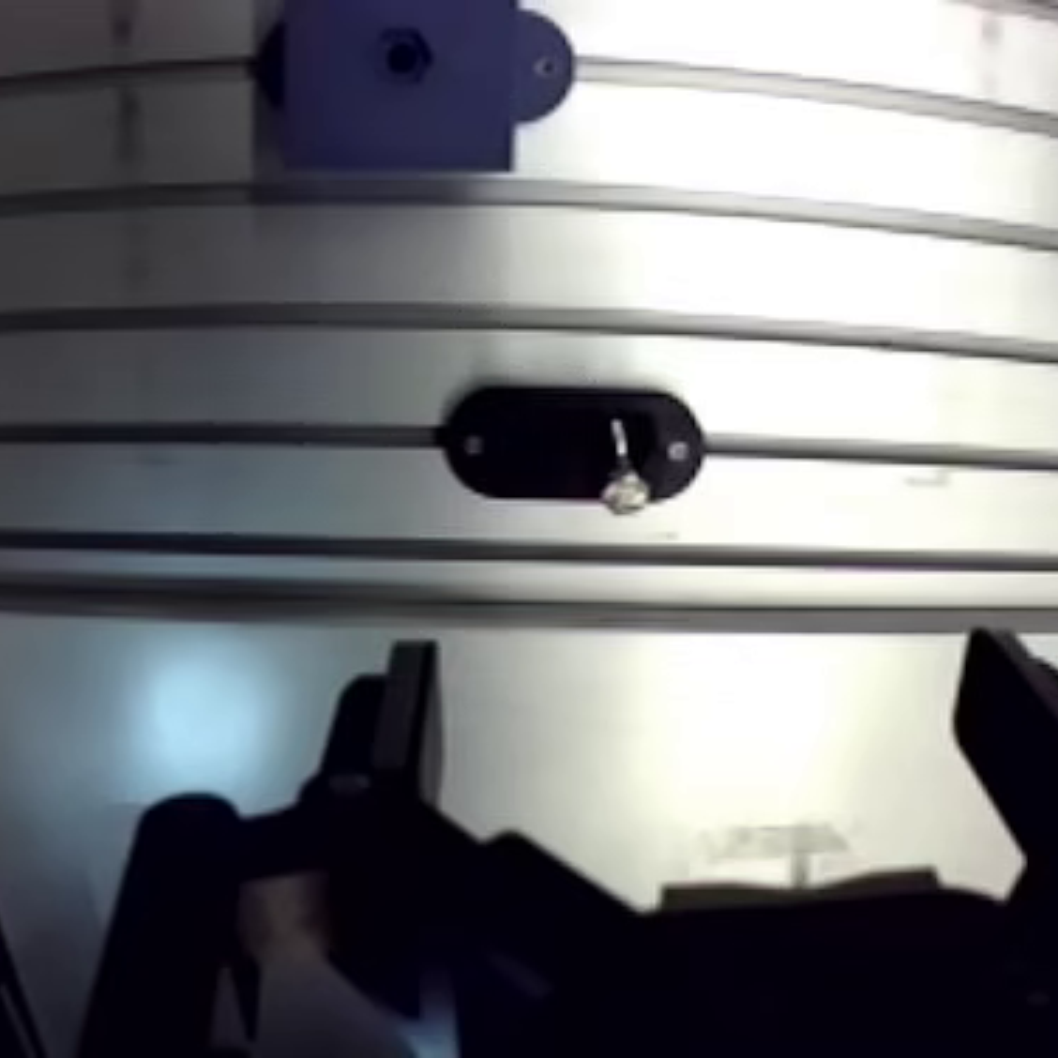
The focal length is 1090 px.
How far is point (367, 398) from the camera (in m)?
0.432
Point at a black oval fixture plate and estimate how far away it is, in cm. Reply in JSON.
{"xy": [524, 440], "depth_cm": 42.7}
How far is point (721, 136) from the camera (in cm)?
39.2
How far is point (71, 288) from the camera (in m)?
0.410
